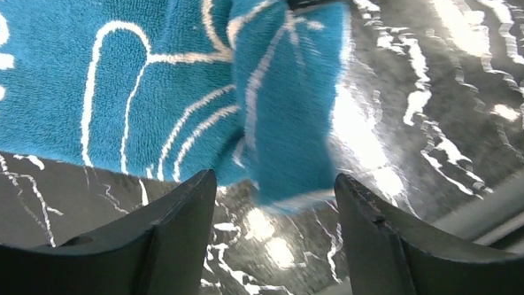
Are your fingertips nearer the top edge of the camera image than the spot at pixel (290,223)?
Yes.
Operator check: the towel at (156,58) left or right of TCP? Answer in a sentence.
The towel at (156,58) lies to the gripper's left.
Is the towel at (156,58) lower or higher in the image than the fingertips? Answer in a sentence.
The towel at (156,58) is higher in the image.
